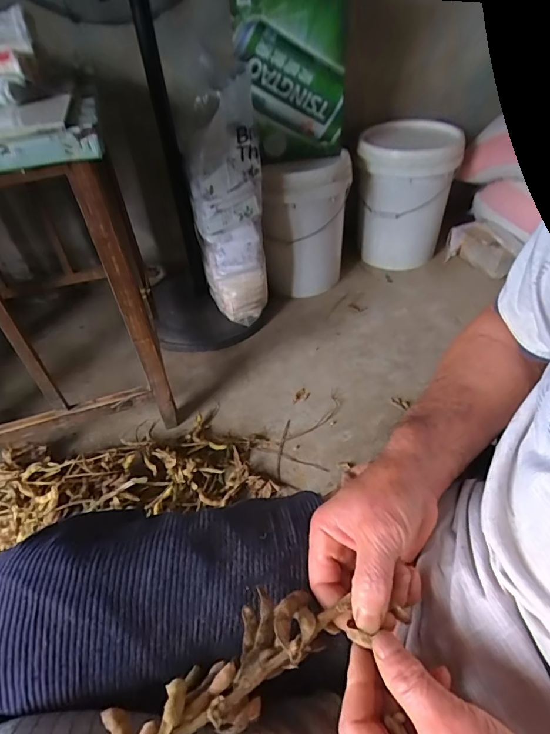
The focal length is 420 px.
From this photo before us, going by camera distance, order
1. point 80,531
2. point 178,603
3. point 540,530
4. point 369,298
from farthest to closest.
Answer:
1. point 369,298
2. point 80,531
3. point 178,603
4. point 540,530

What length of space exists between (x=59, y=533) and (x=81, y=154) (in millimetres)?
490

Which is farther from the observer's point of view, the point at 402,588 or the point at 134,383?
the point at 134,383

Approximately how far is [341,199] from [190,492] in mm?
871

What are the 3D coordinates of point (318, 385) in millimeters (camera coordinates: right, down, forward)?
(108, 46, 1058)

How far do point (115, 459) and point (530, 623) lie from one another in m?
0.777

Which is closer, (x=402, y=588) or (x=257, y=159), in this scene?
(x=402, y=588)

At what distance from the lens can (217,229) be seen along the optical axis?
1.061m

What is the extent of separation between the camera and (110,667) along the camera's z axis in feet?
0.924

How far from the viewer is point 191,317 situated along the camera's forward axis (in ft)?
4.092

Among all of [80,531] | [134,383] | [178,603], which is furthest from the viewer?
[134,383]

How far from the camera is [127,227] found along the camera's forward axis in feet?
2.881

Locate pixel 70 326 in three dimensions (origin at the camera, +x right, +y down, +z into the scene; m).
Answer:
(-0.643, -0.129, 1.336)

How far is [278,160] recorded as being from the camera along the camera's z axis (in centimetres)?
119.8

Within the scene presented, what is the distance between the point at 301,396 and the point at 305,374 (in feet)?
0.247

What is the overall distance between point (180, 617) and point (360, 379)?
82.4 centimetres

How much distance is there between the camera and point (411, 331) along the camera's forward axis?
1215 millimetres

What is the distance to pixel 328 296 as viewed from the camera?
1.346 m

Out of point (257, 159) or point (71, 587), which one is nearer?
point (71, 587)

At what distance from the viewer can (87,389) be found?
1145 millimetres

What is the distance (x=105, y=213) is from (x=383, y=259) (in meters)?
0.988

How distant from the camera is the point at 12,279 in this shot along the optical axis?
54.04 inches

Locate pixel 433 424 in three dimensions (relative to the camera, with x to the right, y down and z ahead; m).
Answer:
(0.132, 0.048, 0.354)
